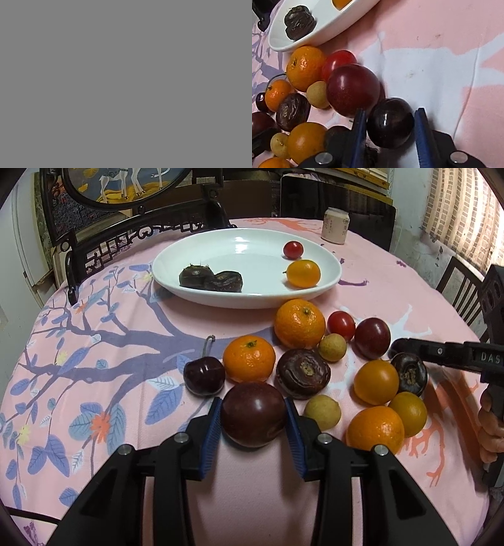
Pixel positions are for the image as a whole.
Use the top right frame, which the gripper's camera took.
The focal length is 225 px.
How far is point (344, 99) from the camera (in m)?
0.143
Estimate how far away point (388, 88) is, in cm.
16.1
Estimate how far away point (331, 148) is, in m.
0.087
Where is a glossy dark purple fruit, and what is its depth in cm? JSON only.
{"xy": [390, 125], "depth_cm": 11.3}
